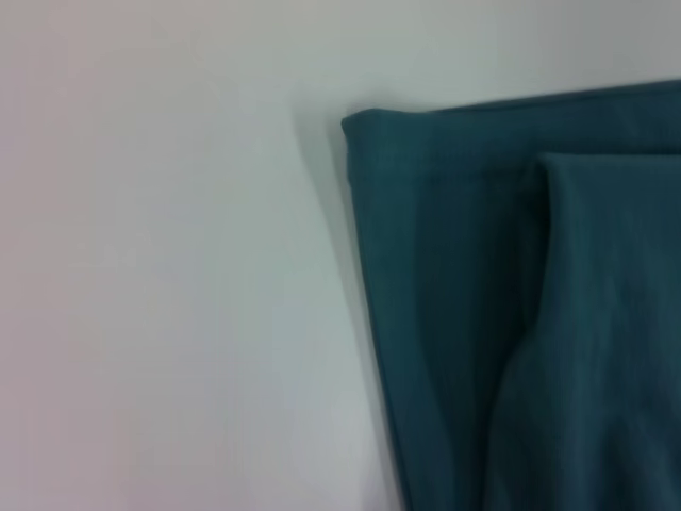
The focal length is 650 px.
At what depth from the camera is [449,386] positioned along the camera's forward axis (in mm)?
196

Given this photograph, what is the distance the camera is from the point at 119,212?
7.37 inches

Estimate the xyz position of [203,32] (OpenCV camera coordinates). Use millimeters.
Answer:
(-40, -70, 201)

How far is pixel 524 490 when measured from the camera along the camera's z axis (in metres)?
0.19

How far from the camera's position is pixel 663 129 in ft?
0.73

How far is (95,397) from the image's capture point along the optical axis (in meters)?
0.18

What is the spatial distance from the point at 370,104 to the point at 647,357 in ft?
0.37

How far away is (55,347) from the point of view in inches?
6.99

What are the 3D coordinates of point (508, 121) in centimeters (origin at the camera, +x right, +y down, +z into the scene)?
(5.7, -4.5, 21.4)

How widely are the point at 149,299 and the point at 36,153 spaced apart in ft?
0.17

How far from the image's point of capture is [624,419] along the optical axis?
7.53 inches

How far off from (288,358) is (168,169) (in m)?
0.07

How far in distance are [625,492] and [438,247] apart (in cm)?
9.0

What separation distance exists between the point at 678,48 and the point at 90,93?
201mm

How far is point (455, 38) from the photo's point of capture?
0.22 metres

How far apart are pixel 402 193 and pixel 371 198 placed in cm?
1.1

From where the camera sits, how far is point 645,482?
0.19 m

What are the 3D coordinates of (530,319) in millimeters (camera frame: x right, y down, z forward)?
(60, 18, 198)
